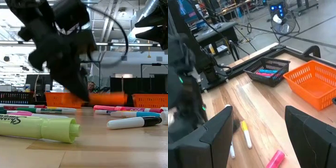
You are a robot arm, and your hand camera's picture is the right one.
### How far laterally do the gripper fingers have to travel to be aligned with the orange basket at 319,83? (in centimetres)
21.2 to the right

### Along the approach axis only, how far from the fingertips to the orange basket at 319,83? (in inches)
13.0

